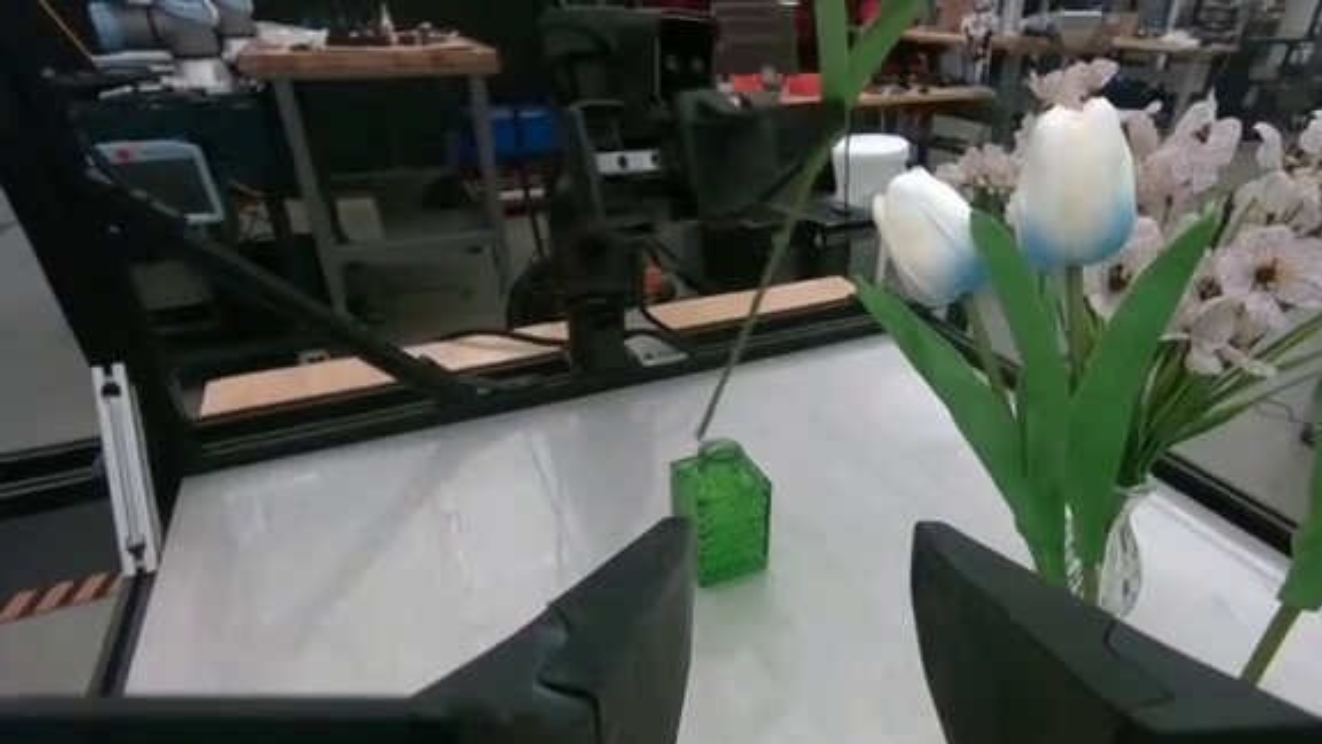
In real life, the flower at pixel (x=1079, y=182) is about 4.5 centimetres long.
